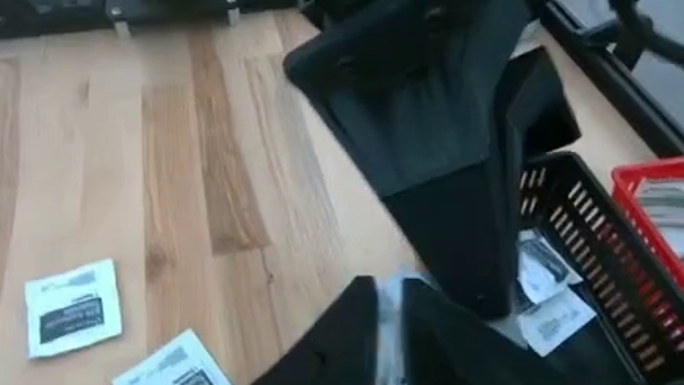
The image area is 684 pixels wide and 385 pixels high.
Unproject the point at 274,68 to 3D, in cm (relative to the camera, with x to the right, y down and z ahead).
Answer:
(-6.1, -11.3, 46.9)

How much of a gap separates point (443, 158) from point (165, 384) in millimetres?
231

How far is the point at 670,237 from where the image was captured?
341mm

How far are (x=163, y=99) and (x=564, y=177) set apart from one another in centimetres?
32.3

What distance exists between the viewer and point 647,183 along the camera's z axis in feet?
1.064

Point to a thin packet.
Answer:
(388, 337)

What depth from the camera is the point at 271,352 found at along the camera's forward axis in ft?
0.965

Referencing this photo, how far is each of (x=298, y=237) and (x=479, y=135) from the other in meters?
0.243

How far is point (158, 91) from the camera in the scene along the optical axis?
0.442m

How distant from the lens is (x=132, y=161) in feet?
1.272

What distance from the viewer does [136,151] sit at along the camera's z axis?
395 mm

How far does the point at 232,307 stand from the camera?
312 millimetres

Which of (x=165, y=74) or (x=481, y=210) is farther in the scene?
(x=165, y=74)

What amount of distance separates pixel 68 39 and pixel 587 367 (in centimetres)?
51.5

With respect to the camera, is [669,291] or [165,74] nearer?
[669,291]

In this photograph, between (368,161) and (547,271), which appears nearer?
(368,161)

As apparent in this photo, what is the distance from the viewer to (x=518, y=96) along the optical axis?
141 mm

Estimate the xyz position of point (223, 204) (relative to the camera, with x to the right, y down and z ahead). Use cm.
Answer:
(-8.5, 0.9, 36.5)
